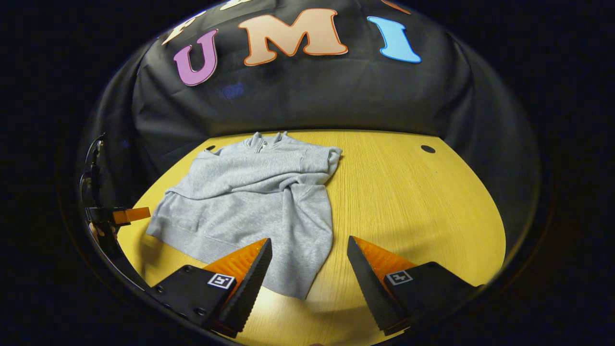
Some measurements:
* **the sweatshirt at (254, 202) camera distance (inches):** 11.5
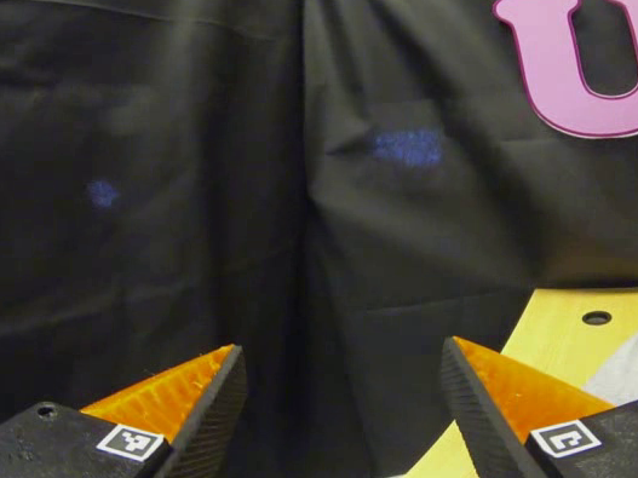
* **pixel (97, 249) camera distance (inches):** 14.5
